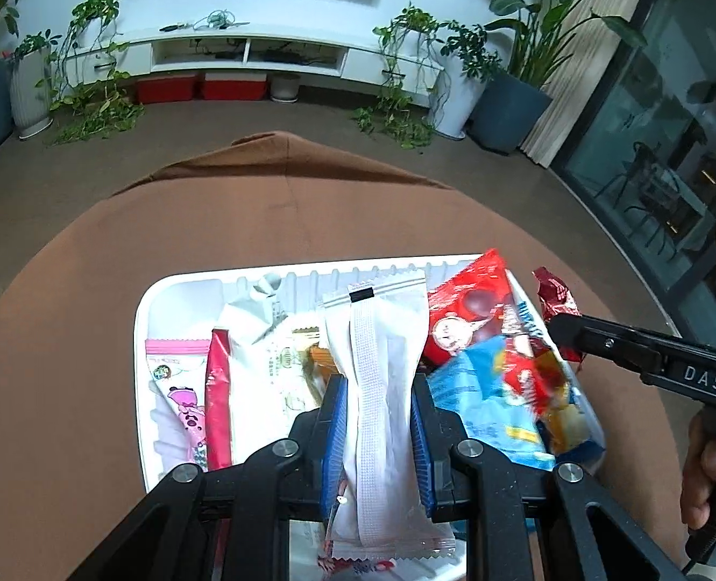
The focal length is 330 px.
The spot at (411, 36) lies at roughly one hundred thirty-seven centimetres from the camera.
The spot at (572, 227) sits one hundred sixty-seven centimetres from the camera.
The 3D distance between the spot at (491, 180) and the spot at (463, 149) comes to thirty-one centimetres.
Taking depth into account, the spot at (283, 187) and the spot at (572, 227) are one hundred ninety-four centimetres apart.
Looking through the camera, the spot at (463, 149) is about one hundred eighty-one centimetres away.
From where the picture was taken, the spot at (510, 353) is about sixteen centimetres away.
